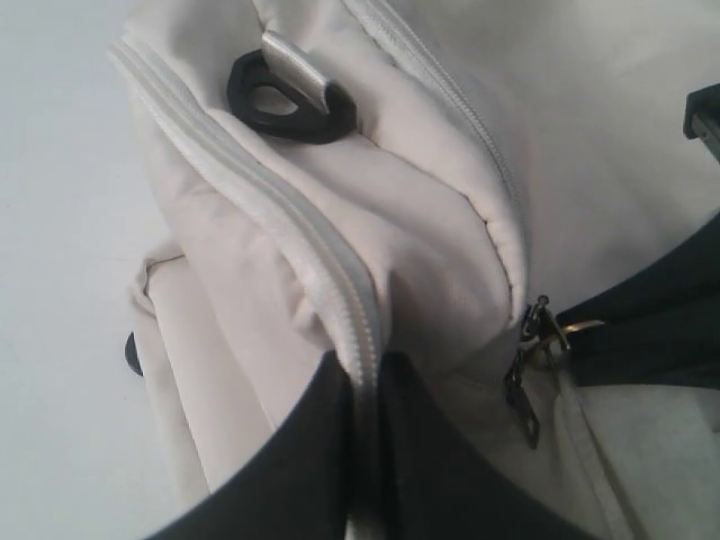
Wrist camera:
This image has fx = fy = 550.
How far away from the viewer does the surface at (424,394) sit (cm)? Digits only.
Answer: 9.6
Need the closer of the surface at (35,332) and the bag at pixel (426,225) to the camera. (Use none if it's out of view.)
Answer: bag at pixel (426,225)
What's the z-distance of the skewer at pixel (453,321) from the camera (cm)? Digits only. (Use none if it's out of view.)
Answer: none
